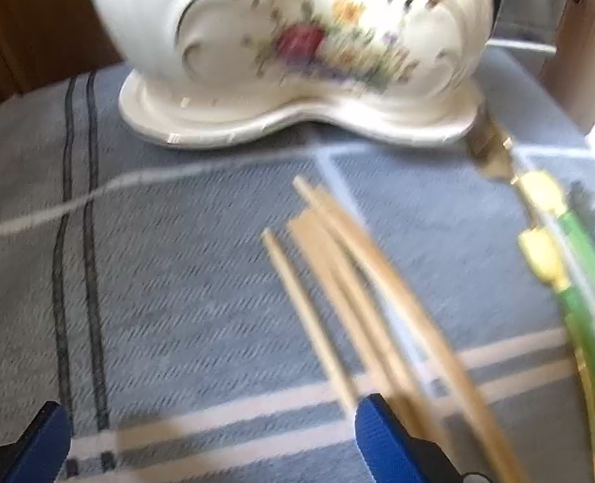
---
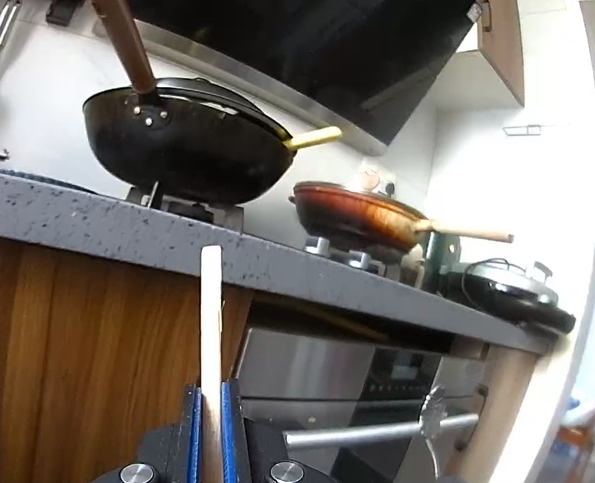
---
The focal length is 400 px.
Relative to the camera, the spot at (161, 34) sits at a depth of 77.9 cm.
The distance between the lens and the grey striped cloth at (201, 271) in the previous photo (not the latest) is 15.5 cm.
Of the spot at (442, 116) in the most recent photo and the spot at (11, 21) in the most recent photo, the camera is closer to the spot at (11, 21) in the most recent photo.
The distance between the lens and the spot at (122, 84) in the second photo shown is 79.6 cm.
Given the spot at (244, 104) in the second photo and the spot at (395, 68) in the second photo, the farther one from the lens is the spot at (395, 68) in the second photo.
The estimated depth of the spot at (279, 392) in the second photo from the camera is 41.5 cm.
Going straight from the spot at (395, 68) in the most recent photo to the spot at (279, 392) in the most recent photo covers 96.6 cm.
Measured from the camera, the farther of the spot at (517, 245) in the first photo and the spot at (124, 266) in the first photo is the spot at (517, 245) in the first photo.
